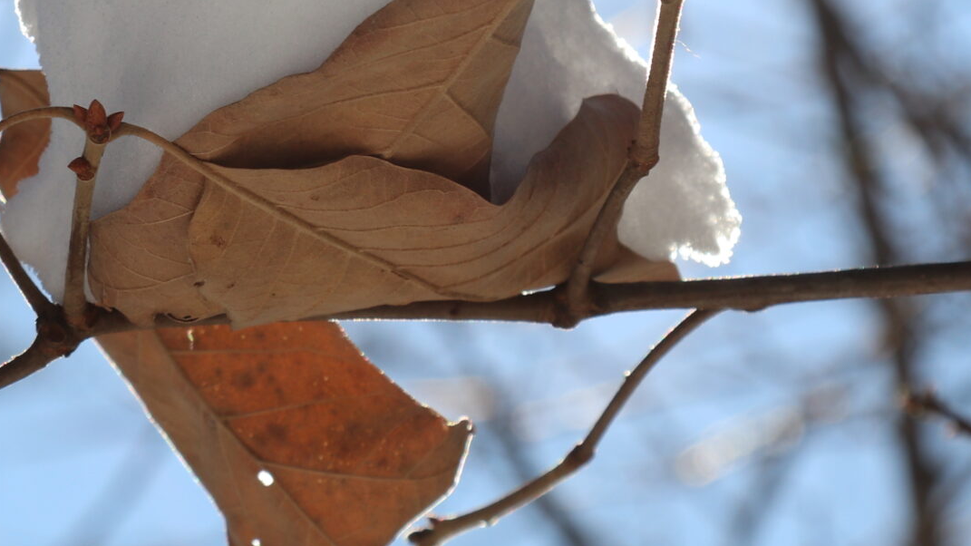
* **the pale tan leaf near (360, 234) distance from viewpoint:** 273 mm
